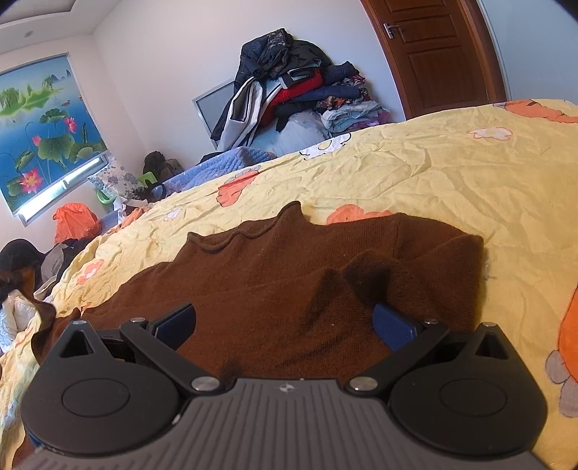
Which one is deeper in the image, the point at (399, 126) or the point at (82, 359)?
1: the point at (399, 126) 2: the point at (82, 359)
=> 1
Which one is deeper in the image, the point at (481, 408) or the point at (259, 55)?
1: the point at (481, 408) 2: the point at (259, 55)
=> 2
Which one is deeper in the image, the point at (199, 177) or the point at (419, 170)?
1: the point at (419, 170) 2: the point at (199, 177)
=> 2
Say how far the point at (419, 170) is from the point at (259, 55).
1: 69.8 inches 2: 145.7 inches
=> 1
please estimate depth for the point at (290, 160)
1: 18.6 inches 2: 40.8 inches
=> 1
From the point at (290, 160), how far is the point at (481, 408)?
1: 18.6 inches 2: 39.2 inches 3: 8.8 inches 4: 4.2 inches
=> 1
